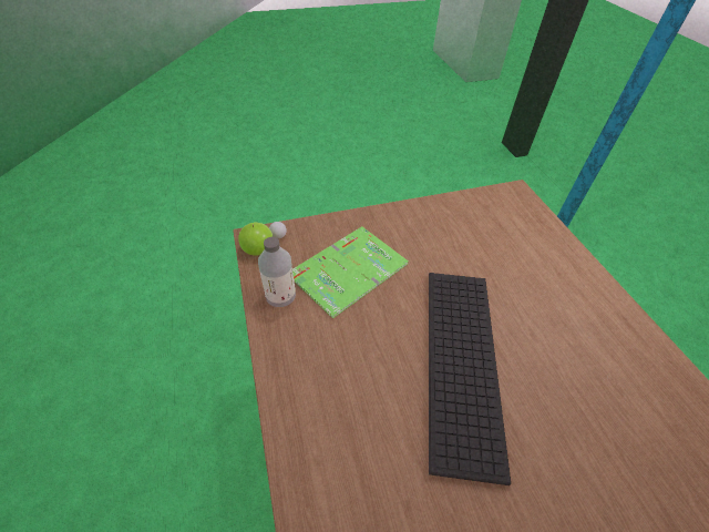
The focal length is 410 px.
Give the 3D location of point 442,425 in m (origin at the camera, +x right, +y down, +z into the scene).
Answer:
(0.153, 0.276, 0.708)

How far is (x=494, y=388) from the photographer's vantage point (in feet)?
2.489

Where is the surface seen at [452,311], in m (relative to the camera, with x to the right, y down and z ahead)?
(0.209, 0.098, 0.869)

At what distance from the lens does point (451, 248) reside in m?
1.019

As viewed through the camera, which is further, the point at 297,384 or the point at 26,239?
the point at 26,239

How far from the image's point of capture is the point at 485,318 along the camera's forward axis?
0.860 metres

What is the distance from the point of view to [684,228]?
2252 mm

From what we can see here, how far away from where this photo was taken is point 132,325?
5.723 ft

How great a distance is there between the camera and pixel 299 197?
234.3 centimetres

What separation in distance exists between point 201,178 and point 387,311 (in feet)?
6.365

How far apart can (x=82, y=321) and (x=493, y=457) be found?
5.787ft

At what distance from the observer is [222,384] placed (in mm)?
1578

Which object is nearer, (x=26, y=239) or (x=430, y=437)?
(x=430, y=437)

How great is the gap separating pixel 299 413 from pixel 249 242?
15.90 inches

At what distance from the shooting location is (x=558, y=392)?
0.771m

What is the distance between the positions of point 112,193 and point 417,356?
2.214 meters

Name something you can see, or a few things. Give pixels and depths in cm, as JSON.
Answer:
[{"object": "book", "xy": [347, 270], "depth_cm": 94.8}, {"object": "bottle", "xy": [276, 274], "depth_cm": 80.5}, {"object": "keyboard", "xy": [463, 384], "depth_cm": 76.1}]

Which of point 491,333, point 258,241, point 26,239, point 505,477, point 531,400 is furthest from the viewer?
point 26,239
